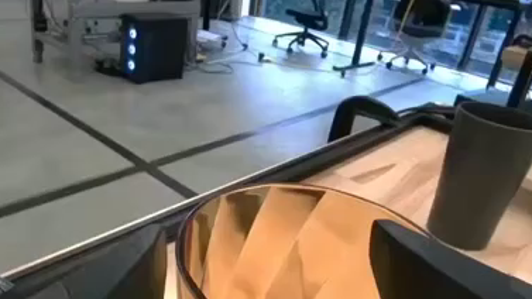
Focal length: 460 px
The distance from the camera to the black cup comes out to 38.7 cm.
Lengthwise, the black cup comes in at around 14.2 cm.
